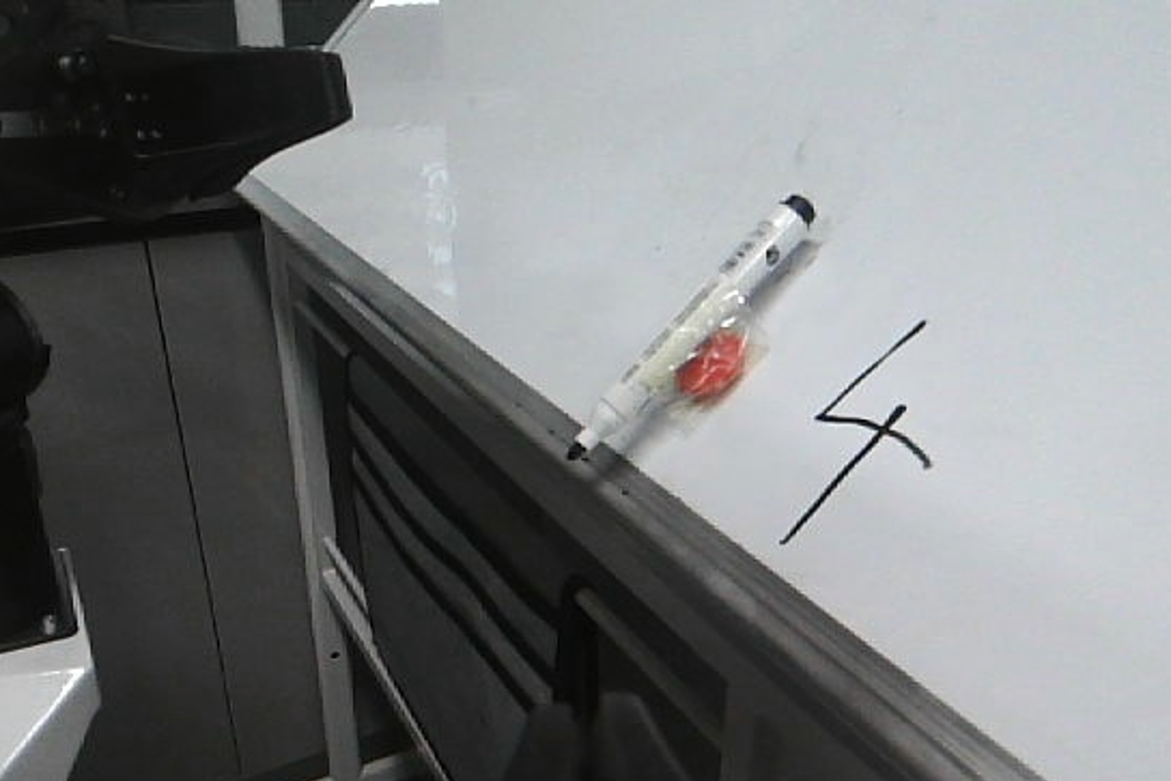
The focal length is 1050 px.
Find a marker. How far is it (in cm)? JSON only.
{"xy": [784, 231], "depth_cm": 38.8}
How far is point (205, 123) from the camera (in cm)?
32.6
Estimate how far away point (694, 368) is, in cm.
38.9
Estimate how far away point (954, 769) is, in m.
0.267
